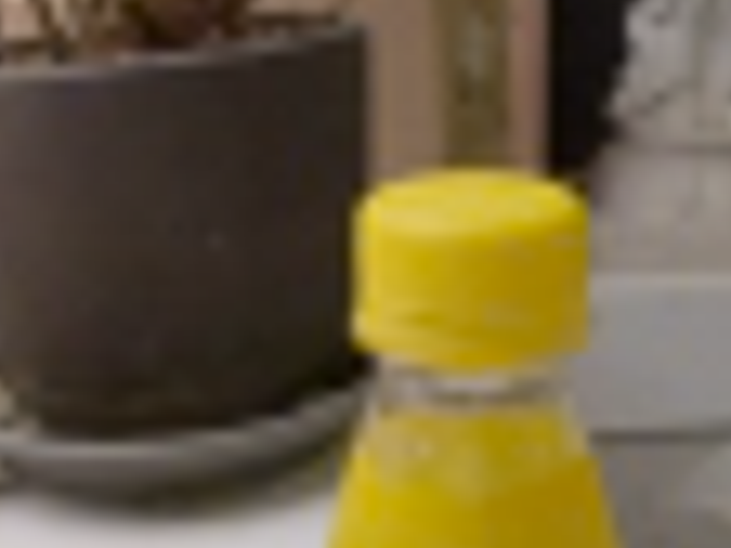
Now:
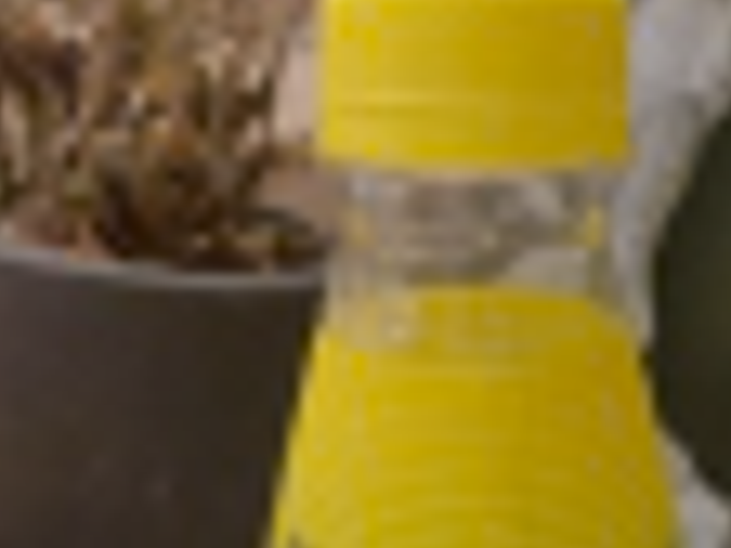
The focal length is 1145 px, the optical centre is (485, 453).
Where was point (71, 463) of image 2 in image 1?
[139, 230]
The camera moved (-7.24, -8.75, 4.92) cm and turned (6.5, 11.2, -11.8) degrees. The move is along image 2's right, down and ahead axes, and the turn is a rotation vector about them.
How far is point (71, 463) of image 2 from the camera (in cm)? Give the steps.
Same point in image 1: (139, 230)
Lens distortion: too large to triangulate
Estimated depth ~ 40.9 cm
